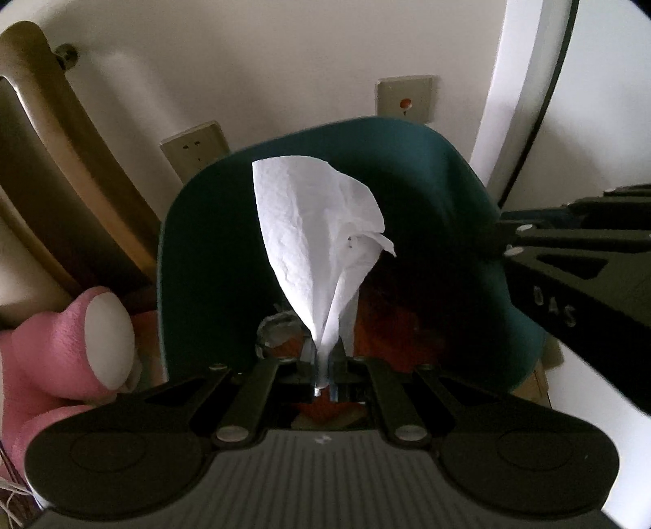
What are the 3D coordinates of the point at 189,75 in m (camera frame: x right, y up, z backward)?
(-0.144, 0.215, -0.260)

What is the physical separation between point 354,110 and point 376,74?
0.194 feet

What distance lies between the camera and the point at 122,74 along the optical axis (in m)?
0.23

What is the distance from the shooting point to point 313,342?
125mm

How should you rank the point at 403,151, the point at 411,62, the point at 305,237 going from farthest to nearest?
the point at 411,62, the point at 403,151, the point at 305,237

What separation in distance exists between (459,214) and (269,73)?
254mm

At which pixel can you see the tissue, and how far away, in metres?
(322, 240), 0.136 metres

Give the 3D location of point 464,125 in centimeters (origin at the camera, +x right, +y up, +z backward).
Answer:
(21.9, 22.7, -39.5)

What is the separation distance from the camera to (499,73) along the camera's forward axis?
303 millimetres

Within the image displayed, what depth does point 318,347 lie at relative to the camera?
0.402ft

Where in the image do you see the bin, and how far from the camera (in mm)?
(440, 171), 212 mm

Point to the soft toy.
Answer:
[53, 346]

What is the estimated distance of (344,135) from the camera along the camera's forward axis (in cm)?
22.6

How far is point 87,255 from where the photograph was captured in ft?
1.09

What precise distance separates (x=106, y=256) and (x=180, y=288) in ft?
0.82

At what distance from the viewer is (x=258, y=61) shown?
270 mm

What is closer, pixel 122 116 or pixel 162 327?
pixel 162 327

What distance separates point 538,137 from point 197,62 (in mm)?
465

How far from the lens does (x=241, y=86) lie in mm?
293

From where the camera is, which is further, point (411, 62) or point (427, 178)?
point (411, 62)
